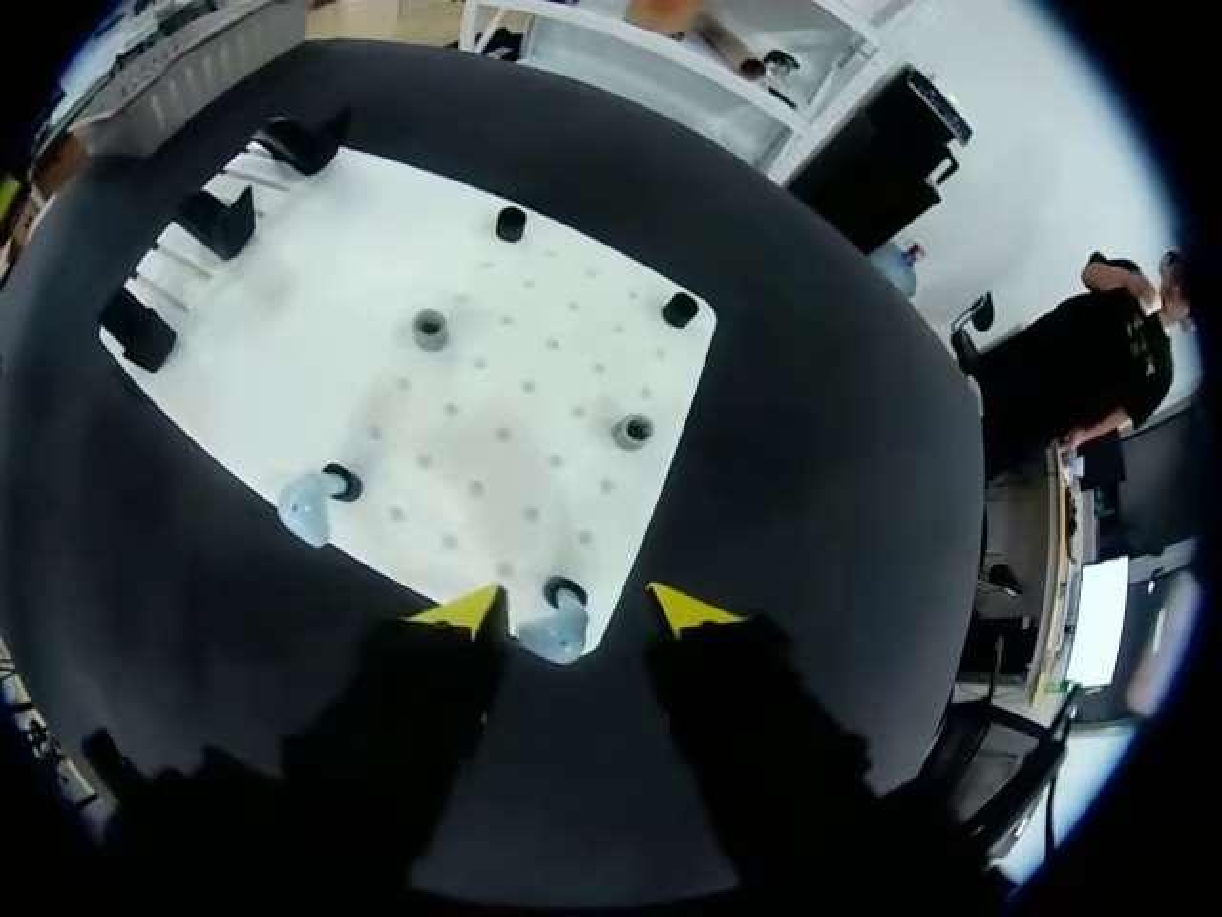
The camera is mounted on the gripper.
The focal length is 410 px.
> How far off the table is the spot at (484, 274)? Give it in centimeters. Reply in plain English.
It's 0.0 cm up.
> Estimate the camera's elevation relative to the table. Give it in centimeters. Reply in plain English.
The camera is at 13.8 cm.
